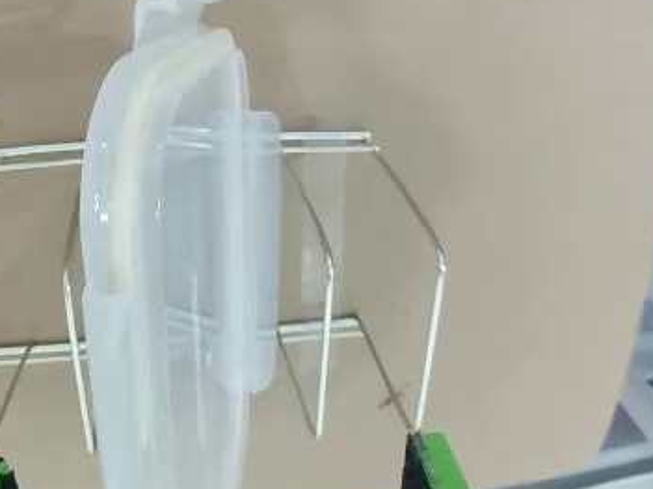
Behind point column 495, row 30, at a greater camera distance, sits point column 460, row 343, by 5.2 cm.
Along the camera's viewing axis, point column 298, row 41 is 25.7 cm out.
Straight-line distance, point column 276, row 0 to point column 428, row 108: 7.5 cm.
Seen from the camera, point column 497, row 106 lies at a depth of 28.0 cm.
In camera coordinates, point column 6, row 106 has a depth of 24.4 cm.
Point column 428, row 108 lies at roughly 27.5 cm from the camera.
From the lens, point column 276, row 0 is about 25.0 cm away.
